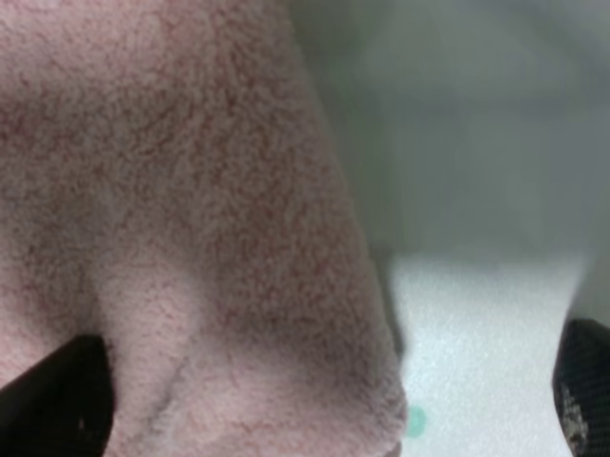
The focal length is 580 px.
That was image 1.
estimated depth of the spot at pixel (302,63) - 3.9 inches
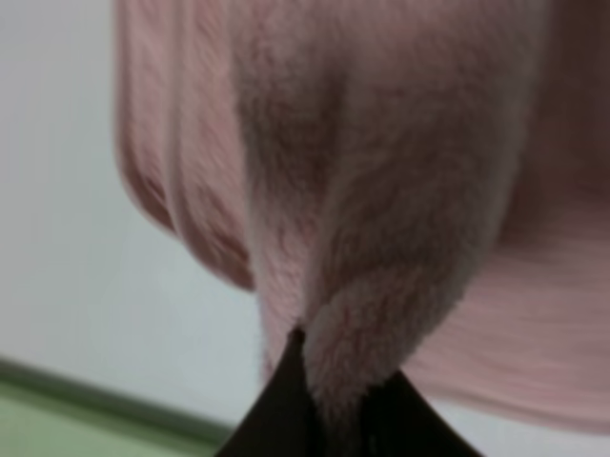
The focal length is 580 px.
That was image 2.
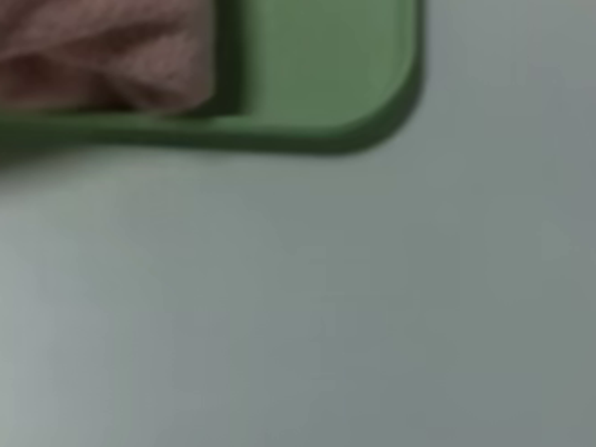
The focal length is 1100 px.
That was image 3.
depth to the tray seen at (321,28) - 15.3 inches
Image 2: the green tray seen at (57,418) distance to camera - 11.3 inches
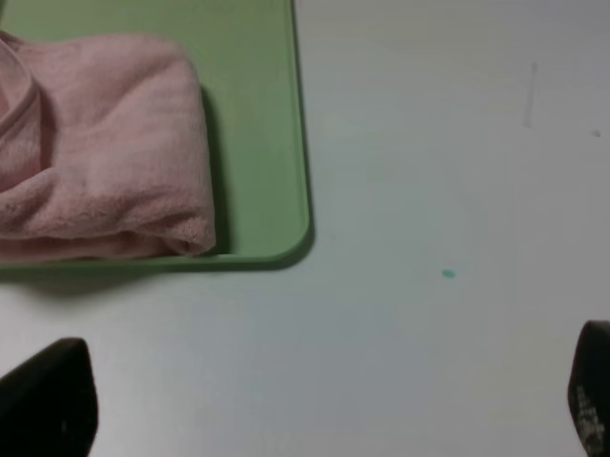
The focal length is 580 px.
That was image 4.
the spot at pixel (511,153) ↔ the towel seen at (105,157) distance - 12.5 inches
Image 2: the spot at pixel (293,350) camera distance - 4.3 inches
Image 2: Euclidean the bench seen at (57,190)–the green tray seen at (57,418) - 5.0 inches
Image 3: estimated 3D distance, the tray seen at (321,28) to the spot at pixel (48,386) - 6.0 inches
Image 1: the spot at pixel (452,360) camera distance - 5.2 inches
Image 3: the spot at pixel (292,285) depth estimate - 14.2 inches
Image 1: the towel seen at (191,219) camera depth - 4.2 inches
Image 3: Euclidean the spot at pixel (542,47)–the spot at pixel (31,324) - 7.9 inches
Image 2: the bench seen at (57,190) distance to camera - 8.8 inches
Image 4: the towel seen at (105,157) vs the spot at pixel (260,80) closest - the towel seen at (105,157)
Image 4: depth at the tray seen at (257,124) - 18.8 inches
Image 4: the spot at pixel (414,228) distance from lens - 17.2 inches
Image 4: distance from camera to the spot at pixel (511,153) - 18.9 inches
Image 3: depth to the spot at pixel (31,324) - 13.9 inches
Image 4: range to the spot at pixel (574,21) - 22.7 inches
